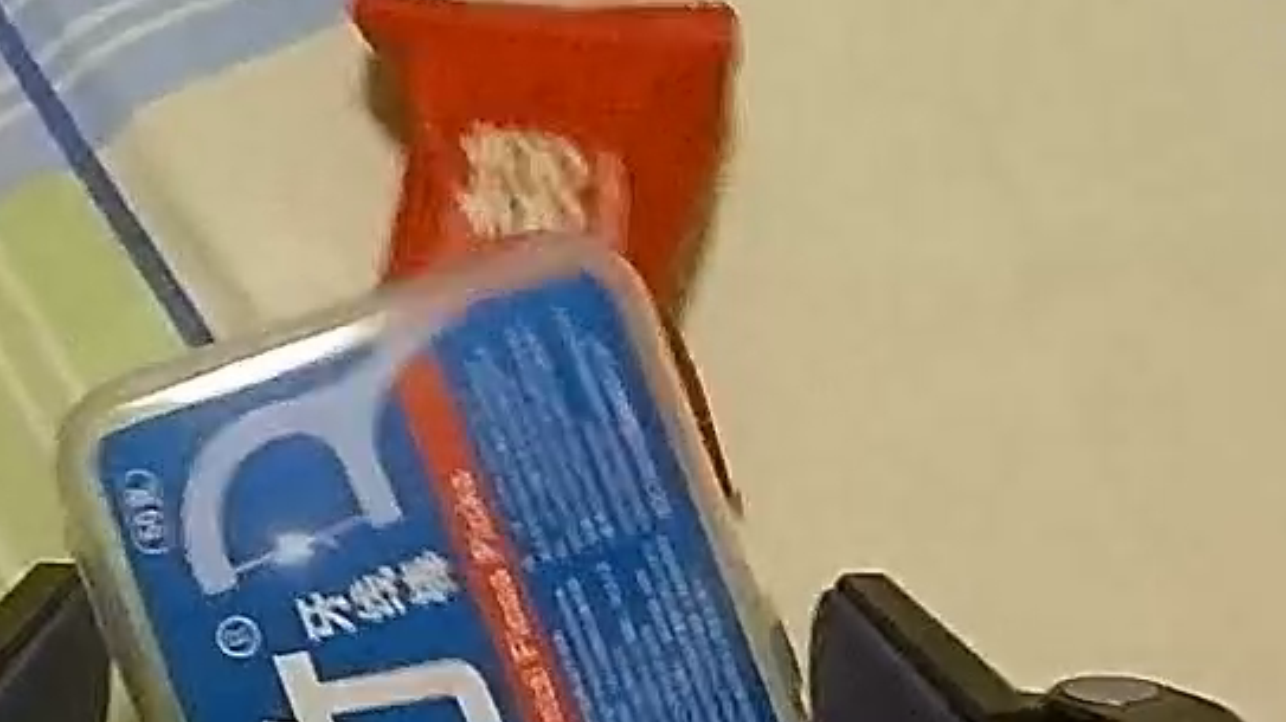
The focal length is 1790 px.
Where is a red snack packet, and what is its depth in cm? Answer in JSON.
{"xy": [538, 112], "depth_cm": 19.7}
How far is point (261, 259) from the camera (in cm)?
21.0
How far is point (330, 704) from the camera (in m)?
0.14
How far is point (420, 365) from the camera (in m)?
0.15
